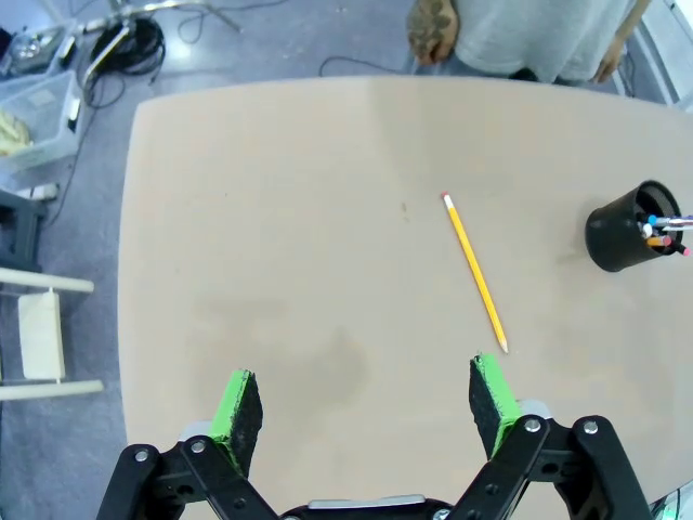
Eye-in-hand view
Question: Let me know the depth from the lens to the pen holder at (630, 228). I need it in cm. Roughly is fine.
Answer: I'd estimate 32 cm.

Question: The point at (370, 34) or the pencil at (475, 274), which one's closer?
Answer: It looks like the pencil at (475, 274) is nearer.

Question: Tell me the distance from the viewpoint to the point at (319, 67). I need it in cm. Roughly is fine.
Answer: The depth is 142 cm.

